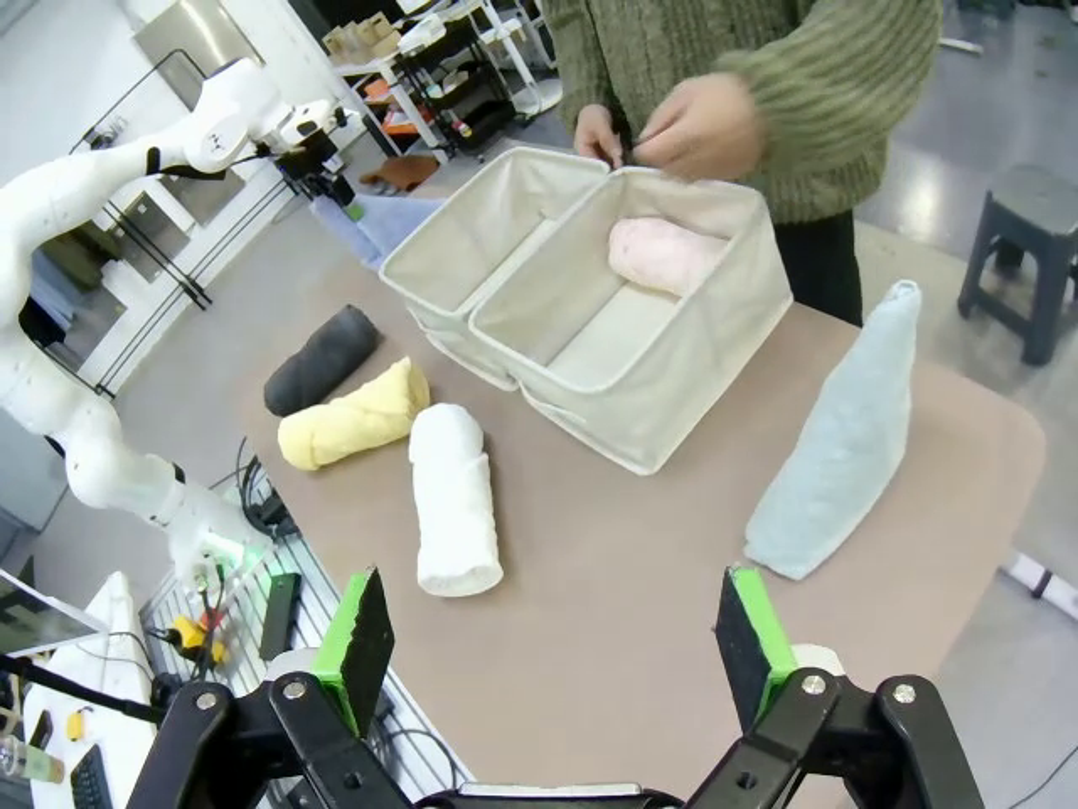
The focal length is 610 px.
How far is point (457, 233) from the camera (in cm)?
84.2
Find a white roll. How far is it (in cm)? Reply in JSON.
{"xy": [450, 464], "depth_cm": 63.8}
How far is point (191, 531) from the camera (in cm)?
94.3
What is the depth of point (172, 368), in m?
3.50
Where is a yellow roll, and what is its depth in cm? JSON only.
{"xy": [373, 417], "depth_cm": 75.1}
